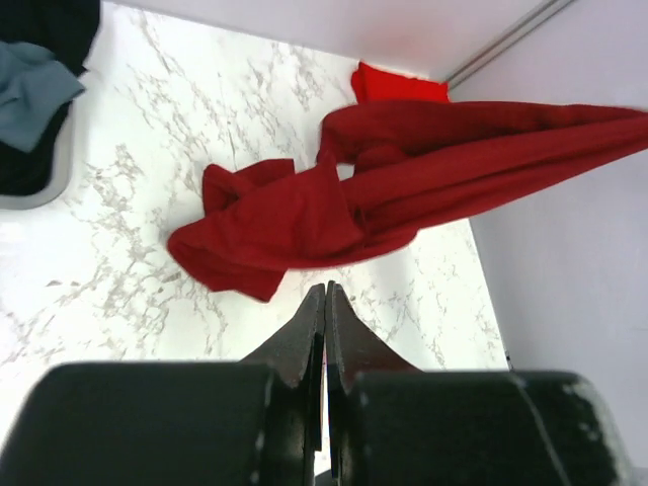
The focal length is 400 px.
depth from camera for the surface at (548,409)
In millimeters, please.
31 mm

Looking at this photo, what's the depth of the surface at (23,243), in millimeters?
432 mm

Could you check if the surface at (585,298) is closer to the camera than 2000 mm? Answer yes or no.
yes

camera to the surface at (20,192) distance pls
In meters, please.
0.38 m

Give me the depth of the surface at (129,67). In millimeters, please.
546 mm

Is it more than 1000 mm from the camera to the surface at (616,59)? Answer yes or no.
no

